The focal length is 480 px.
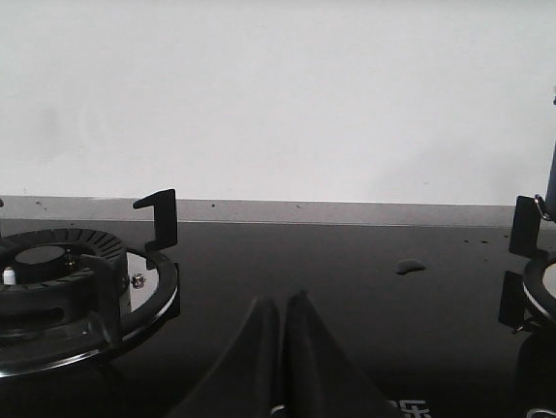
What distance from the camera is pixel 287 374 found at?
0.105 m

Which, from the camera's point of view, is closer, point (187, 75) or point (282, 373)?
point (282, 373)

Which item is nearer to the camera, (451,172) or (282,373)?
(282,373)

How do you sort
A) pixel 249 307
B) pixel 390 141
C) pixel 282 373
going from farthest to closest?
pixel 390 141 > pixel 249 307 > pixel 282 373

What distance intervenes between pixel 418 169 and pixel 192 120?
0.275m

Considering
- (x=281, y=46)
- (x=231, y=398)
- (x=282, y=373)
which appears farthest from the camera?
(x=281, y=46)

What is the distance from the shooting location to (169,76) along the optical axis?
0.535 m

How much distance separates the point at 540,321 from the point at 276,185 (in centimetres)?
32.8

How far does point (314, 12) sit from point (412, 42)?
0.114 m

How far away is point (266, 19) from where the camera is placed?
0.519 m

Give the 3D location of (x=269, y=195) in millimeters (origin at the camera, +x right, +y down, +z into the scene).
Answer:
(-10, -17, 581)

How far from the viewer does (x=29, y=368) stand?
267 mm

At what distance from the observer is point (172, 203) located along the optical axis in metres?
0.391

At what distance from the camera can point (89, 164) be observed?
569 millimetres

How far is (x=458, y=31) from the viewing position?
526 millimetres

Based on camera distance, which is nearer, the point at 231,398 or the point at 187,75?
the point at 231,398

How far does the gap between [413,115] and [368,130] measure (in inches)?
2.11

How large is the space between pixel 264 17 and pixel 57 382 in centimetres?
40.8

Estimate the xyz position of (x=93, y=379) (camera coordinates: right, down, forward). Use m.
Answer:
(-0.100, 0.092, 0.265)

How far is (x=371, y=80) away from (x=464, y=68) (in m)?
0.105

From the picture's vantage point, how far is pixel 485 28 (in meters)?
0.525

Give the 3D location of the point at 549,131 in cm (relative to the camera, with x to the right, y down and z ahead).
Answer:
(31.8, -9.1, 55.9)

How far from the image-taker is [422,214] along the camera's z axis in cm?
54.4
